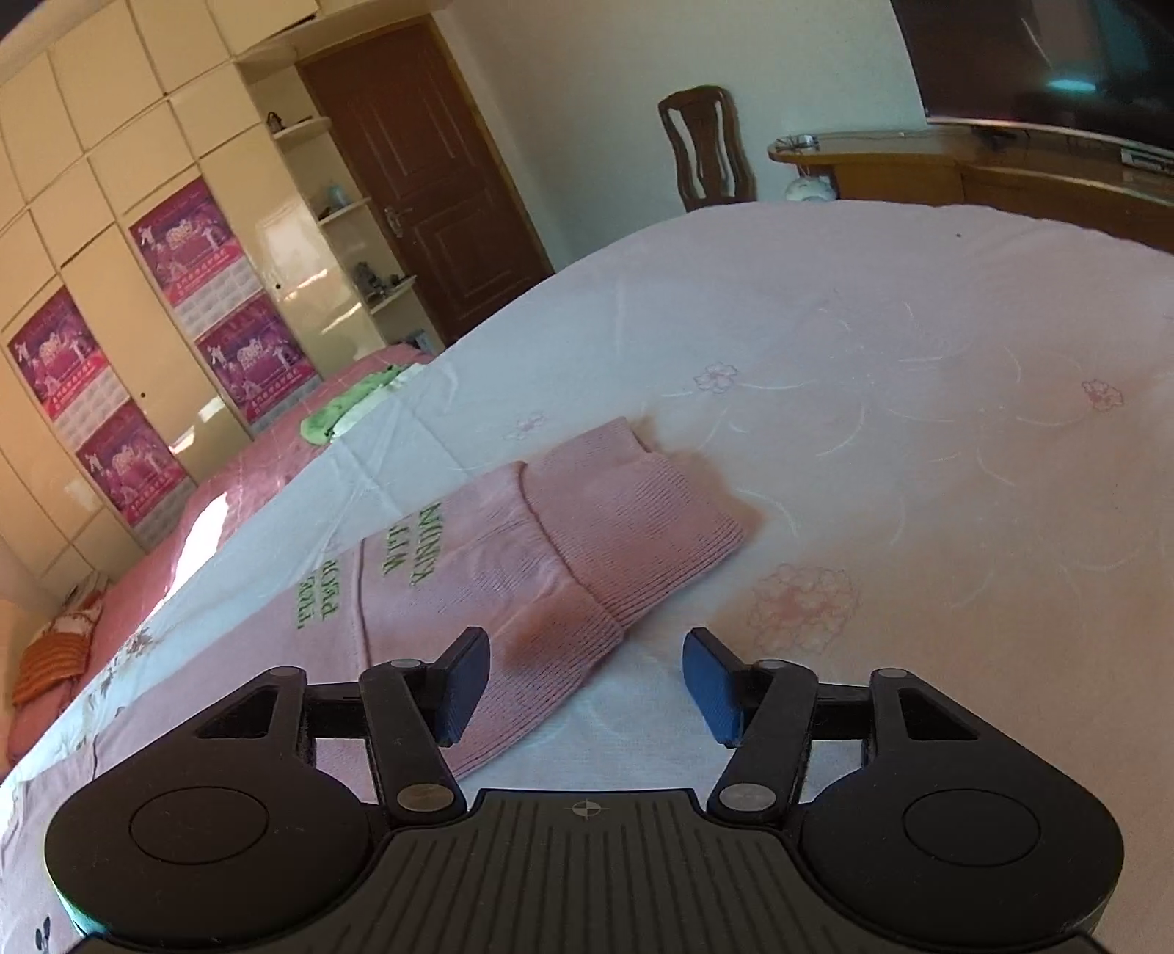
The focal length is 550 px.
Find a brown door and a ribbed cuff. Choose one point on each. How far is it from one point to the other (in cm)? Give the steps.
Brown door: at (426, 191), depth: about 255.1 cm
Ribbed cuff: at (632, 514), depth: about 20.9 cm
Offset across the image: about 195.3 cm
Depth offset = 255.1 - 20.9 = 234.2 cm
Total distance = sqrt(offset across the image^2 + depth offset^2) = sqrt(195.3^2 + 234.2^2) = 304.9 cm
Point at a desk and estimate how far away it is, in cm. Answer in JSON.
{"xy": [954, 169], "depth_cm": 89.7}
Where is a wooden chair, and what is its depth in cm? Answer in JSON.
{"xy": [705, 147], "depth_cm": 180.2}
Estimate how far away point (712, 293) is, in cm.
33.8
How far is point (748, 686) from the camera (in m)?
0.094
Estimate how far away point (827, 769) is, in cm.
10.7
